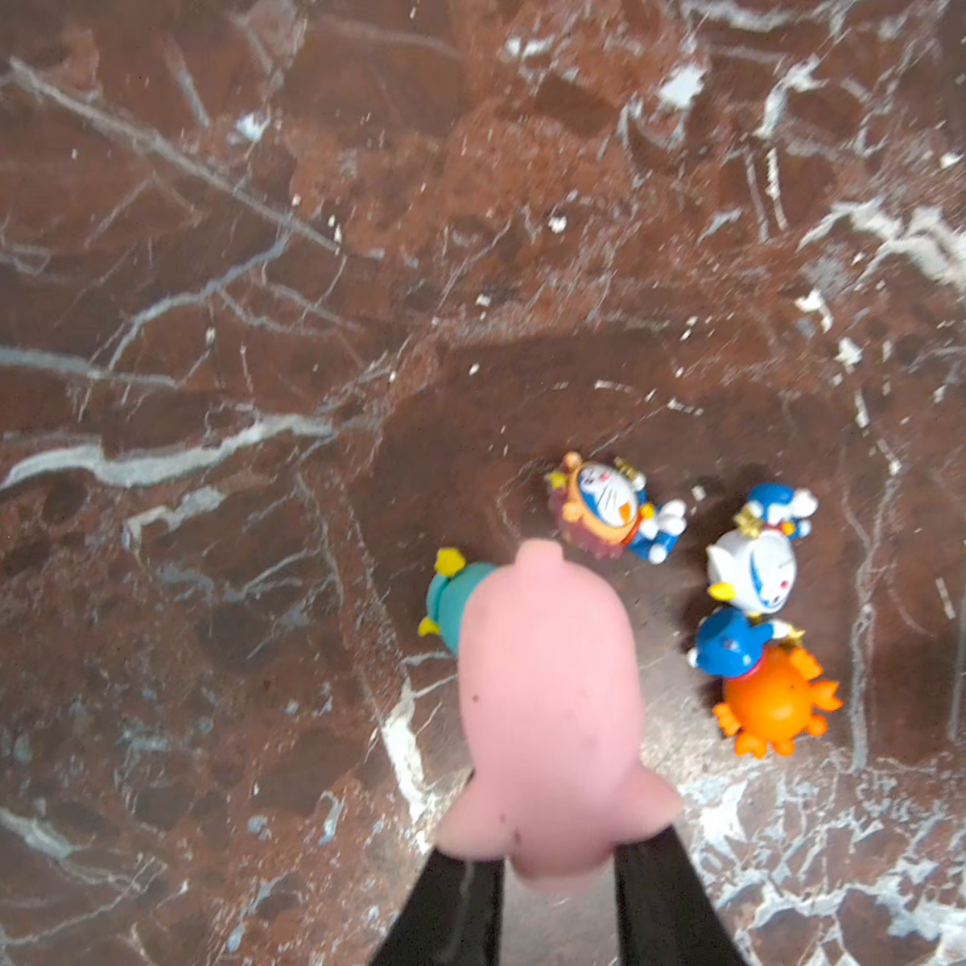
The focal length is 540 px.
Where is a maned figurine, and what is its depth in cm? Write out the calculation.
Position in the image: (606, 518)
Edges: (553, 472), (671, 549)
Span in pixels = √((671 − 553)² + (549 − 472)²) = 141 px
Real span ≈ 4.8 cm
Distance from the camera = focal length × real span / span in pixels = 540 × 4.8 / 141 = 18.4 cm
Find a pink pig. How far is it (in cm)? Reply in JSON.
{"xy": [563, 793], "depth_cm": 7.3}
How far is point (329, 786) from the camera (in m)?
0.192
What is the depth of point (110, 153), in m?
0.206
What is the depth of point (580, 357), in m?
0.212
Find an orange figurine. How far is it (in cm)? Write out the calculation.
Position in the image: (767, 706)
Edges: (737, 735), (822, 669)
Span in pixels = √((822 − 737)² + (735 − 669)²) = 108 px
Real span ≈ 3.6 cm
Distance from the camera = focal length × real span / span in pixels = 540 × 3.6 / 108 = 18.0 cm
